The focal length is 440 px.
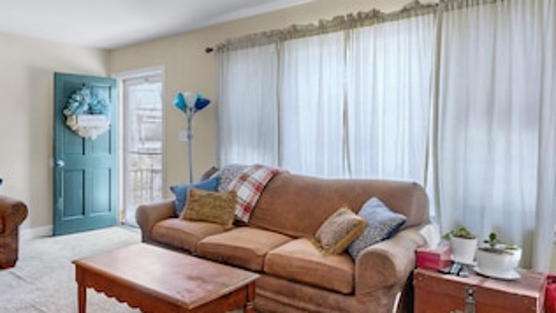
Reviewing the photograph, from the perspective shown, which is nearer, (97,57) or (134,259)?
(134,259)

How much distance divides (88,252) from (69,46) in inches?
100

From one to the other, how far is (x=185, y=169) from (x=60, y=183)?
1487mm

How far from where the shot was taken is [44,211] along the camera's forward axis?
4.71 meters

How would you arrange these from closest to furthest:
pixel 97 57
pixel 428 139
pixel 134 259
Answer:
pixel 134 259, pixel 428 139, pixel 97 57

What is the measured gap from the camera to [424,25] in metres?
3.45

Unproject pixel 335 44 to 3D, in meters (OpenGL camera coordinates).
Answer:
(0.42, 0.93, -3.78)

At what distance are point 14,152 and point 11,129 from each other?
26cm

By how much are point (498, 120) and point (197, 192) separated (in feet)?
7.11

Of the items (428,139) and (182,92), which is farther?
(182,92)

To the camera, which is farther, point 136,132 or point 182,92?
point 136,132

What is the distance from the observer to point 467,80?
10.7ft

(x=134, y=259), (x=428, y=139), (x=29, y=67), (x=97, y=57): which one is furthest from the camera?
(x=97, y=57)

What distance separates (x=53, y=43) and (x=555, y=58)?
4.62 m

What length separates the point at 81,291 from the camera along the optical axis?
2.46 metres

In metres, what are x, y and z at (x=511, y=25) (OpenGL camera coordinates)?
(1.38, 0.83, -3.14)

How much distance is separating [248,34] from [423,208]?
2180mm

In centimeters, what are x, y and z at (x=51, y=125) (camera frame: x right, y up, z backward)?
(-269, 36, -471)

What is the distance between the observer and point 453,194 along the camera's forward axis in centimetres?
335

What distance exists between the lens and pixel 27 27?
4088 mm

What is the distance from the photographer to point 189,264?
8.56 feet

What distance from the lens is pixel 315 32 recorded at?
12.6 ft

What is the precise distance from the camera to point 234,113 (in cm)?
429
